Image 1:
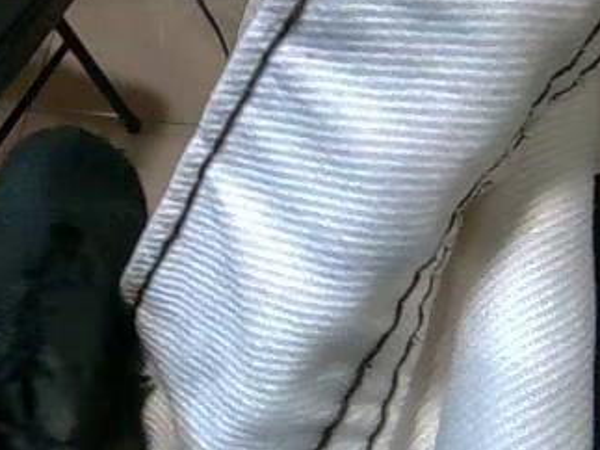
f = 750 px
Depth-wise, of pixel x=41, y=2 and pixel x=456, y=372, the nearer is pixel x=456, y=372.
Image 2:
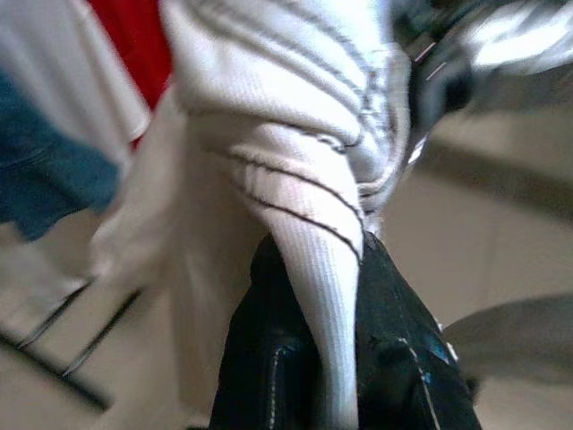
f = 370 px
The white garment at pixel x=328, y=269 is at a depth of 0.056 m.
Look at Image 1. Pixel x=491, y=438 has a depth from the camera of 0.065 m.
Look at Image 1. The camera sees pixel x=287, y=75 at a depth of 0.059 m.
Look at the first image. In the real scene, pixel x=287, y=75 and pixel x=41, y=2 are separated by 0.831 m, point to point.
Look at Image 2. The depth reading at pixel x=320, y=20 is 0.063 m.
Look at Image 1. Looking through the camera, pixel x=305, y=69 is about 0.059 m away.
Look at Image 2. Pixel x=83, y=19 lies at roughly 0.467 m from the camera.
